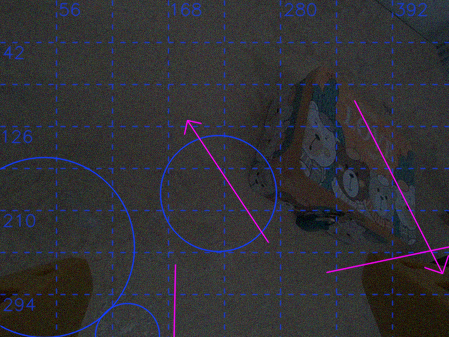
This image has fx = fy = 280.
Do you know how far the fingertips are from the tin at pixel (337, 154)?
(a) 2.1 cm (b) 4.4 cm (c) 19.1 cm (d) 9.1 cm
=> (c) 19.1 cm
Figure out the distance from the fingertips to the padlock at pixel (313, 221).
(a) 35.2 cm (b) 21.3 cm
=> (b) 21.3 cm
